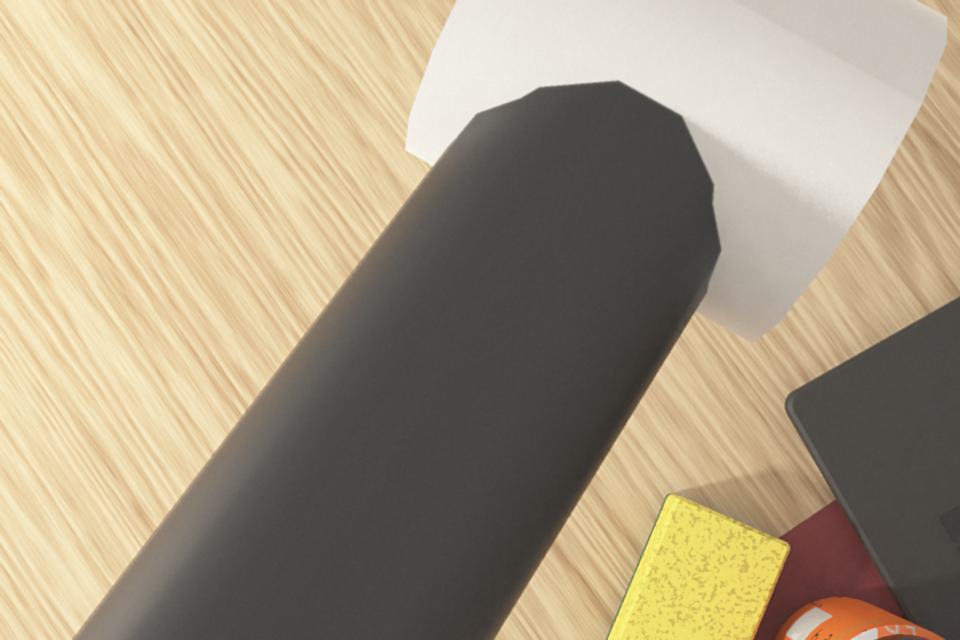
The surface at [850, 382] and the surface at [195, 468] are 36.6cm apart.
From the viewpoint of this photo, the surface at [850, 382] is 68.8cm away.
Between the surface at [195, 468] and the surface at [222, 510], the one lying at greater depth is the surface at [195, 468].
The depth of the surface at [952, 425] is 68.6cm.
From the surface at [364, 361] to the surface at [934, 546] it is 54.4cm.
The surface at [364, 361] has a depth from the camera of 22.1cm.
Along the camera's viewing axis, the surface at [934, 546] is 68.1cm out.
